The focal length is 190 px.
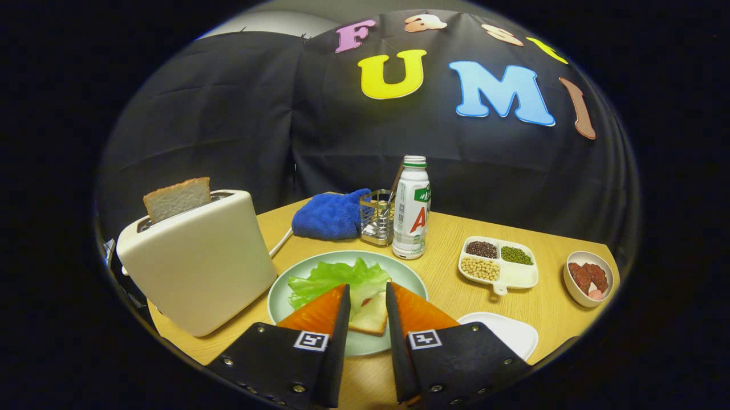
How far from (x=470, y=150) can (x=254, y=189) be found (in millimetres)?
1031

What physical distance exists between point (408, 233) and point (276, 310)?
25.3cm

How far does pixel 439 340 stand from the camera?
0.188ft

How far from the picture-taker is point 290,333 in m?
0.062

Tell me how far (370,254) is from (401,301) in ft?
0.655

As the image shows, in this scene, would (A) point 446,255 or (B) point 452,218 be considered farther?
(B) point 452,218

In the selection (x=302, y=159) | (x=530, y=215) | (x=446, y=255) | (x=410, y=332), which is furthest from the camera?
(x=302, y=159)

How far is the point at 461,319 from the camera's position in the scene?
171 mm

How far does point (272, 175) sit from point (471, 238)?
3.346ft

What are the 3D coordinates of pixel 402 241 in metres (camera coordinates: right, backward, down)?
(0.061, -0.335, 0.061)

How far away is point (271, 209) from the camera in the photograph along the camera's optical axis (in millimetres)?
1004

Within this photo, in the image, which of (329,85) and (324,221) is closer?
(324,221)

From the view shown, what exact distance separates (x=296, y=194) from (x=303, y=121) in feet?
1.685

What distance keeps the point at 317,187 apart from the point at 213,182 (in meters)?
0.577

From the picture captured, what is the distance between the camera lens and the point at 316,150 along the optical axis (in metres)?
0.889

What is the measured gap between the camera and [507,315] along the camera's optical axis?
16.7 cm

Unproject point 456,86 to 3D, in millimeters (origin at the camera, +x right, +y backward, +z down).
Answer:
(307, -456, -512)

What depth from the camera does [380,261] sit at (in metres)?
0.296

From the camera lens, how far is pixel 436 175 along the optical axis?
62.7 centimetres

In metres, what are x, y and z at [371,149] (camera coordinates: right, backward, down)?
(0.007, -0.729, -0.297)

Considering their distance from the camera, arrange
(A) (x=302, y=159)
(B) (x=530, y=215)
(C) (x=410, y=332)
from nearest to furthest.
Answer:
(C) (x=410, y=332) → (B) (x=530, y=215) → (A) (x=302, y=159)

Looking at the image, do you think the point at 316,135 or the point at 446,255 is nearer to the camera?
the point at 446,255

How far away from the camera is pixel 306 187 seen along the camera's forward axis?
1.024 metres
